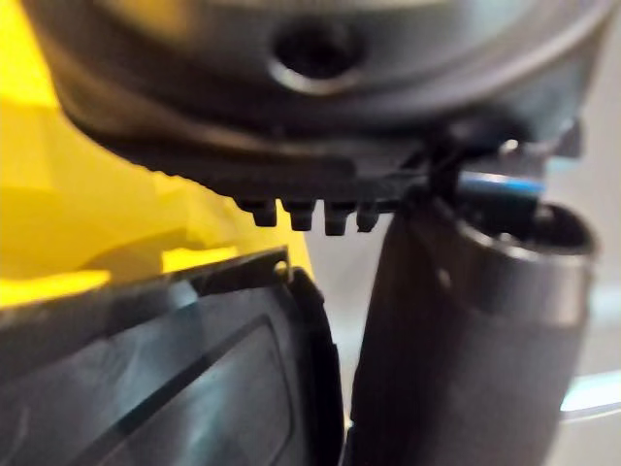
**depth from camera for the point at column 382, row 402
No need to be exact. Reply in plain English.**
The range from the camera to the point at column 382, row 402 is 0.07 meters.

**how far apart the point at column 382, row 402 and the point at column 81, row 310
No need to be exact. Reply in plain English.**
A straight line from the point at column 382, row 402 to the point at column 81, row 310 would be 0.07 meters long.

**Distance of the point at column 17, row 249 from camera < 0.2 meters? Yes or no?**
Yes.

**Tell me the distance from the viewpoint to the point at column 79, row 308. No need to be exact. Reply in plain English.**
From the lens, the point at column 79, row 308 is about 0.07 meters away.

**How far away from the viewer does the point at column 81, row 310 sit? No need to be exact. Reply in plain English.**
The z-distance from the camera to the point at column 81, row 310 is 0.07 meters.

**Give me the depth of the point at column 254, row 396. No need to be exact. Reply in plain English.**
Looking through the camera, the point at column 254, row 396 is about 0.10 meters away.

